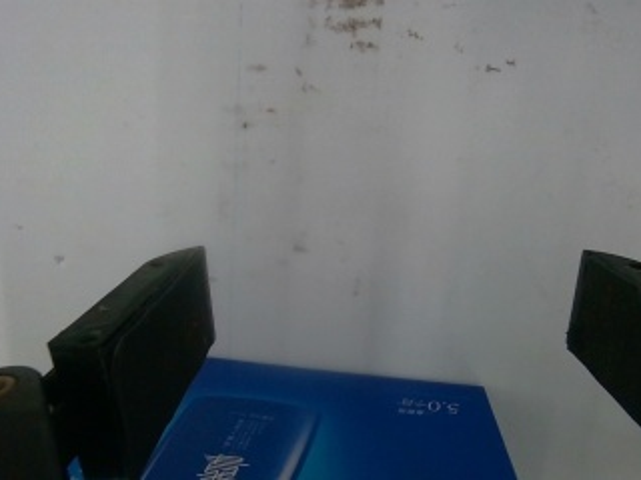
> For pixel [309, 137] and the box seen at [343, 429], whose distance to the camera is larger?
pixel [309, 137]
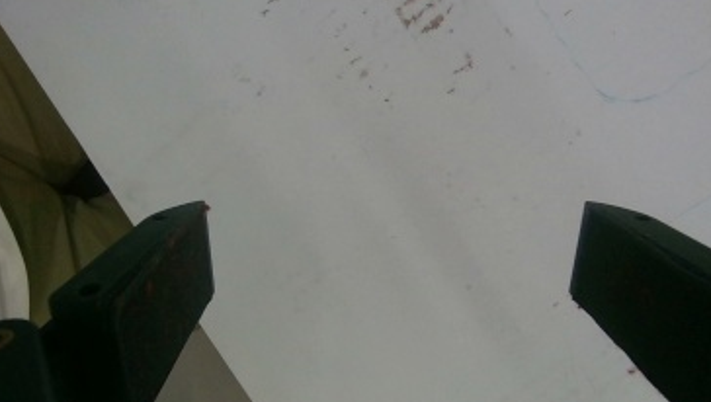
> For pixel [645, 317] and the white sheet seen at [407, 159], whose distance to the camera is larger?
the white sheet seen at [407, 159]
